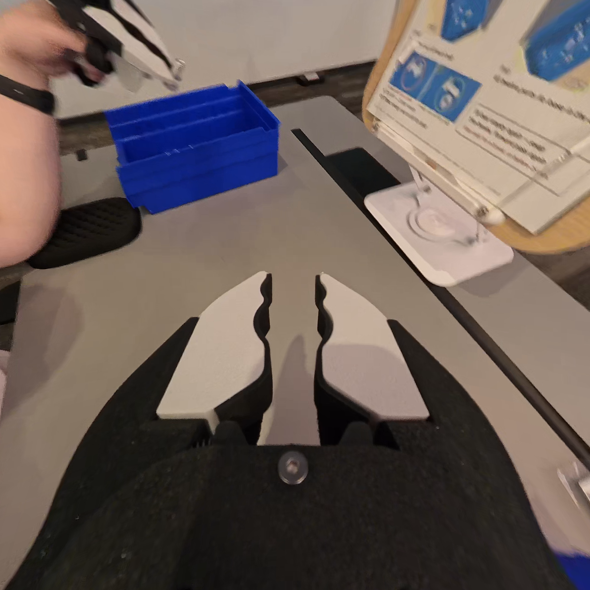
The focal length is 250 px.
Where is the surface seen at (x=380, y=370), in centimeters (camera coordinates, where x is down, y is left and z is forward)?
(2.2, -2.6, 7.4)

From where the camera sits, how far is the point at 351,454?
0.05m

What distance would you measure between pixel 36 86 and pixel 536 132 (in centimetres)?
56.9

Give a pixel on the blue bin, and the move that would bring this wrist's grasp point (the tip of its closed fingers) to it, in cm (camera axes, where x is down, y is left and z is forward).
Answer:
(194,150), offset (-22.8, 16.3, 26.3)

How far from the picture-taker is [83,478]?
0.05m

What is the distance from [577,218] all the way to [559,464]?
25.1 centimetres

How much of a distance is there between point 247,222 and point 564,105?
1.318 feet

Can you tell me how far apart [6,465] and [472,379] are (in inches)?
21.20

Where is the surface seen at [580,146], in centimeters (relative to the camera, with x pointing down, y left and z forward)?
(-12.3, -23.5, 20.4)

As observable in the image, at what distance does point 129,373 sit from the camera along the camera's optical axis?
1.042 feet

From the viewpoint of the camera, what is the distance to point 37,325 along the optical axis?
1.163ft

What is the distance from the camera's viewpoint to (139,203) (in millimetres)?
438

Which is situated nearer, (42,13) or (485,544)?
(485,544)

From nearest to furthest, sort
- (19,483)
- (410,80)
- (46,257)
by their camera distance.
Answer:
(19,483) < (410,80) < (46,257)

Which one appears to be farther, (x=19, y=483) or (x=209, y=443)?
(x=19, y=483)

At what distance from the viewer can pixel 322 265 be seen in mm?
403

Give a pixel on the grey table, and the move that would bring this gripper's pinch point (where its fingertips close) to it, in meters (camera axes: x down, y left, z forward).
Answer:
(198, 249), offset (-0.069, 0.166, 0.282)

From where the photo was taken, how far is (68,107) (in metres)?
2.05

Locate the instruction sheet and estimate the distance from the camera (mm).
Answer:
(492, 117), 251 mm

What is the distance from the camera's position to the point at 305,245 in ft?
1.40
